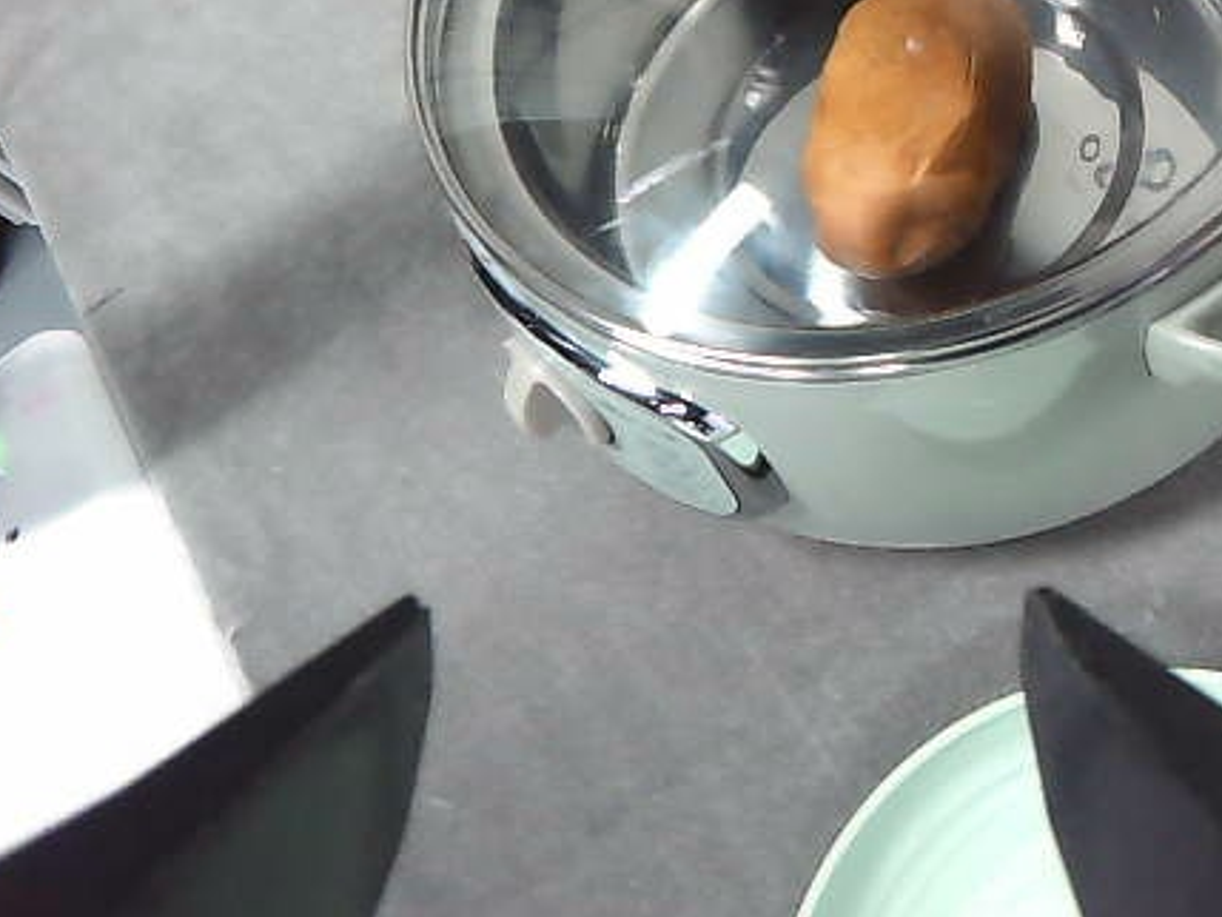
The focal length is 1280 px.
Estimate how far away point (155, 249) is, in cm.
53.1
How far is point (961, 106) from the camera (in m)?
0.332
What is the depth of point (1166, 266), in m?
0.259
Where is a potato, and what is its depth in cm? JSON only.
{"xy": [930, 66], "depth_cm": 33.7}
